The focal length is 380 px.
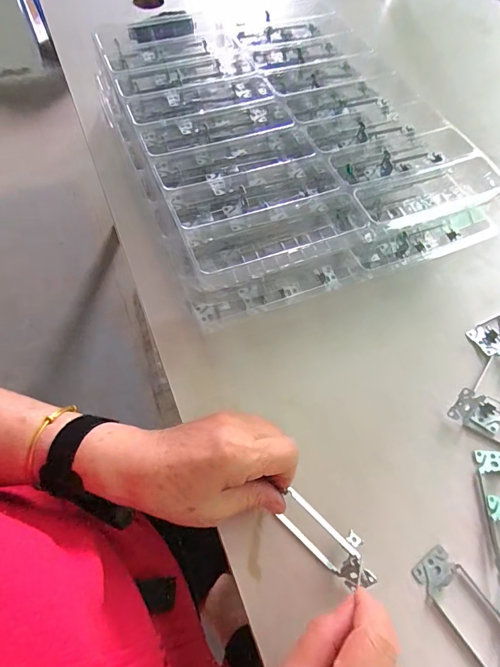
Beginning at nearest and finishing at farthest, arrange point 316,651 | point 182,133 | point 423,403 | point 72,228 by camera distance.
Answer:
point 316,651 < point 423,403 < point 182,133 < point 72,228

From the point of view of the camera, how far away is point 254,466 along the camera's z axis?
10.54 inches

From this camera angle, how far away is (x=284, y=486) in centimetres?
30.1

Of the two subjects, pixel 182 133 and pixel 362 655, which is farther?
pixel 182 133

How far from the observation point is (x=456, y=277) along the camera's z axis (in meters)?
0.448

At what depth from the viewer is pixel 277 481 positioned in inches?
11.71

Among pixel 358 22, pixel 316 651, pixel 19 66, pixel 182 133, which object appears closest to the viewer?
pixel 316 651

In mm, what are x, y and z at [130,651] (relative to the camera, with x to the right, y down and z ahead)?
(-76, 202, 244)

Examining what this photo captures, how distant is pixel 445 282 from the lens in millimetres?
447

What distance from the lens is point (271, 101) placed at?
0.435m

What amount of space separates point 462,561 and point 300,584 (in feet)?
0.440

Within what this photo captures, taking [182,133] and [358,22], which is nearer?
[182,133]

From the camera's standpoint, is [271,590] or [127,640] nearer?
[127,640]

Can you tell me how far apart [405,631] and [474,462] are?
15.0 cm

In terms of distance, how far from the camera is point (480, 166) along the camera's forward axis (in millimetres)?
395

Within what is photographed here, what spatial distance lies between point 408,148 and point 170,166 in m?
0.271

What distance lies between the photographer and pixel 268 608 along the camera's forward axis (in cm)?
28.7

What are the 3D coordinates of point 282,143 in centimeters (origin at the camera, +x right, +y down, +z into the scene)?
(3.8, -21.8, 43.1)

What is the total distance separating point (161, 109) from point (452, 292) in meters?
0.411

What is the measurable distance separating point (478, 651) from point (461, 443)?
0.502 ft

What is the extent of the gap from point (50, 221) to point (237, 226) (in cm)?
147.9

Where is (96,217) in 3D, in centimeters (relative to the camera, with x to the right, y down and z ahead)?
(-62.0, -46.8, 152.2)

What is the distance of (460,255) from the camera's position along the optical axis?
0.447 metres
